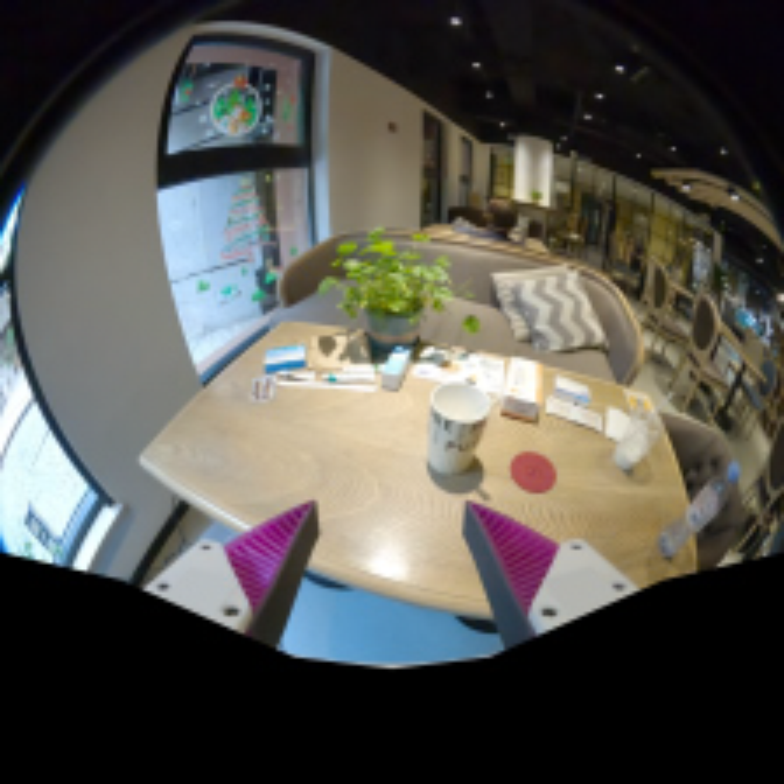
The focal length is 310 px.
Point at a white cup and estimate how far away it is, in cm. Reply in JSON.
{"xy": [463, 400], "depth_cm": 47.8}
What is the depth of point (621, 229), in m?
4.01
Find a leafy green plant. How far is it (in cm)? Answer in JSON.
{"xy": [393, 281], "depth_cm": 64.7}
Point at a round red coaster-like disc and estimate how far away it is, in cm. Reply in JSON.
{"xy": [533, 470], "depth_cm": 48.5}
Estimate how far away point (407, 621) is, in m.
0.74
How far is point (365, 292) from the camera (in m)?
0.67
